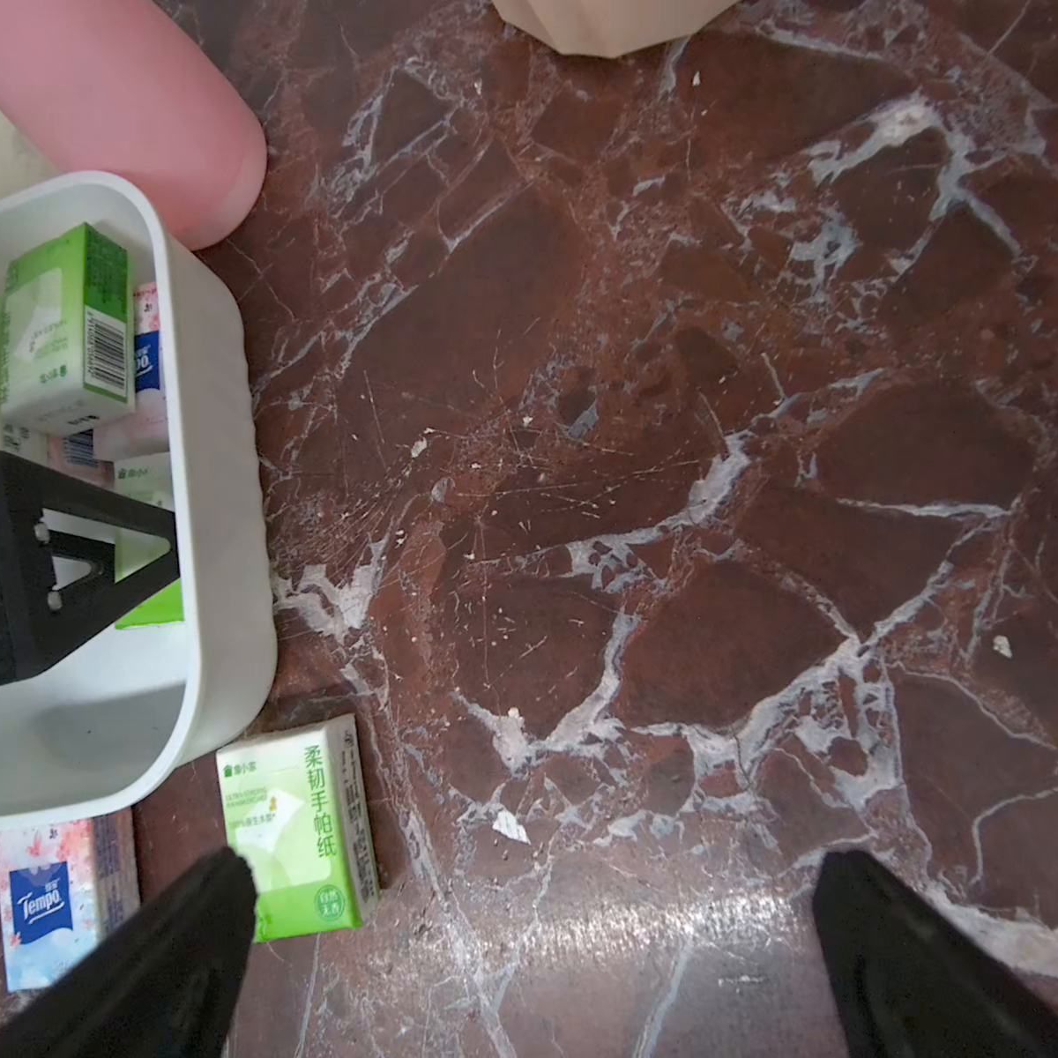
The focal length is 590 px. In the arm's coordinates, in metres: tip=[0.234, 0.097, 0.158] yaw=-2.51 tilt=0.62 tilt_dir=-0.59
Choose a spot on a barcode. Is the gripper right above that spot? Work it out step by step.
Barcode: at (103, 332)
Going straight down, the gripper lands at: (627, 712)
Error right in the image ≈ -0.216 m
Error up in the image ≈ 0.148 m
Image right, in the arm's axes = (cos(yaw), sin(yaw)) = (cos(-2.51), sin(-2.51)) = (-0.807, -0.590)
Image up, in the arm's axes = (-sin(yaw), cos(yaw)) = (0.590, -0.807)
Move = error right × image right + error up × image up = -0.216 × (-0.807, -0.590) + 0.148 × (0.590, -0.807) = (0.262, 0.008) m
Target = tip + move = (0.234, 0.097) + (0.262, 0.008) = (0.496, 0.105) m
Distance to move = √(0.262² + 0.008²) = 0.262 m
Lined up (within 0.02 m)? 0.262 ≥ 0.02, so no
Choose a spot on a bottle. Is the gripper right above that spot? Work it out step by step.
Bottle: at (103, 82)
Going straight down, the gripper lands at: (627, 712)
Error right in the image ≈ -0.197 m
Error up in the image ≈ 0.235 m
Image right, in the arm's axes = (cos(yaw), sin(yaw)) = (cos(-2.51), sin(-2.51)) = (-0.807, -0.590)
Image up, in the arm's axes = (-sin(yaw), cos(yaw)) = (0.590, -0.807)
Move = error right × image right + error up × image up = -0.197 × (-0.807, -0.590) + 0.235 × (0.590, -0.807) = (0.298, -0.073) m
Target = tip + move = (0.234, 0.097) + (0.298, -0.073) = (0.532, 0.024) m
Distance to move = √(0.298² + (-0.073)²) = 0.307 m
Lined up (within 0.02 m)? 0.307 ≥ 0.02, so no
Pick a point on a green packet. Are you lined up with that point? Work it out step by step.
Green packet: at (297, 824)
Going straight down, the gripper lands at: (627, 712)
Error right in the image ≈ -0.128 m
Error up in the image ≈ -0.041 m
Image right, in the arm's axes = (cos(yaw), sin(yaw)) = (cos(-2.51), sin(-2.51)) = (-0.807, -0.590)
Image up, in the arm's axes = (-sin(yaw), cos(yaw)) = (0.590, -0.807)
Move = error right × image right + error up × image up = -0.128 × (-0.807, -0.590) + (-0.041) × (0.590, -0.807) = (0.079, 0.109) m
Target = tip + move = (0.234, 0.097) + (0.079, 0.109) = (0.313, 0.206) m
Distance to move = √(0.079² + 0.109²) = 0.135 m
Lined up (within 0.02 m)? 0.135 ≥ 0.02, so no
